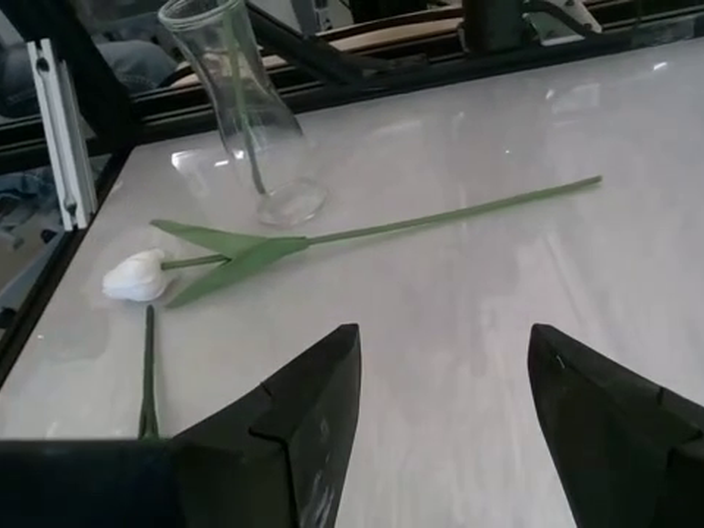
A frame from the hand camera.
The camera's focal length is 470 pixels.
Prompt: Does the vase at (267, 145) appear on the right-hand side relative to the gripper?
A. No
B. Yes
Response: A

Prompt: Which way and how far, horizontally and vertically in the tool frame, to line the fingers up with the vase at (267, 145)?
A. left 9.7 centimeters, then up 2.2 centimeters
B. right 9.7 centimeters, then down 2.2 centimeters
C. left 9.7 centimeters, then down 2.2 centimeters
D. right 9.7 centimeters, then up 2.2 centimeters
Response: A

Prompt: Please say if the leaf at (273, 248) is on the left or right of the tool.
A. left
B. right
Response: A

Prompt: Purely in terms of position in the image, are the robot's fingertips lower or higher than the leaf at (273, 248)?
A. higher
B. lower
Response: B

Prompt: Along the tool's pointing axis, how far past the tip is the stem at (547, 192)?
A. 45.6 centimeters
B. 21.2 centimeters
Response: B

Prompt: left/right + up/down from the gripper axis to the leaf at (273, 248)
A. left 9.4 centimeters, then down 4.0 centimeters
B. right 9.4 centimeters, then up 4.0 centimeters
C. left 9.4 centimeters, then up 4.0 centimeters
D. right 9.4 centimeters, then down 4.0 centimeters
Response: A

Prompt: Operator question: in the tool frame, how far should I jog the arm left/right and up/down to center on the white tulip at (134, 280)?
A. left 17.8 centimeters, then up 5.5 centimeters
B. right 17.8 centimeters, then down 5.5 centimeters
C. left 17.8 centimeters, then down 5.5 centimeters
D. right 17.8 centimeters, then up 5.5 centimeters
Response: C

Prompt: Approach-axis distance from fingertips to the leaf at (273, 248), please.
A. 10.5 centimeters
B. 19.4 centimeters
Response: B

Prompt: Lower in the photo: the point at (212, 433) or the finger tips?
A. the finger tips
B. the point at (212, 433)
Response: B

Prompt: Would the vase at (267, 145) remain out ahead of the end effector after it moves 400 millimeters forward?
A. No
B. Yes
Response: A

